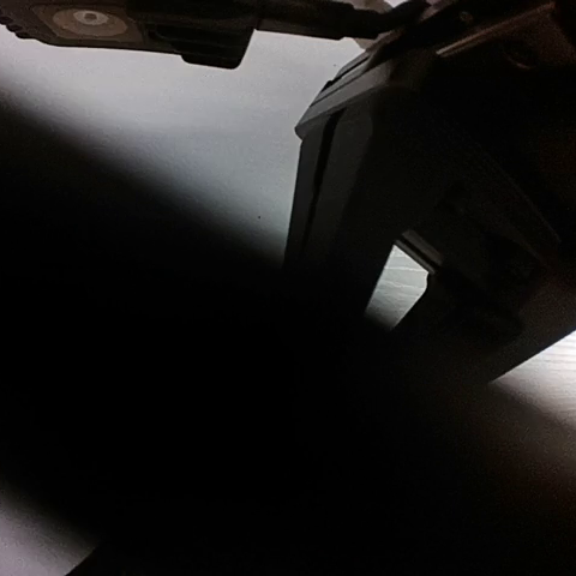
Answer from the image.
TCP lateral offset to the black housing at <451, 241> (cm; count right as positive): 3.7
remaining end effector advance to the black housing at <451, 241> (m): 0.005
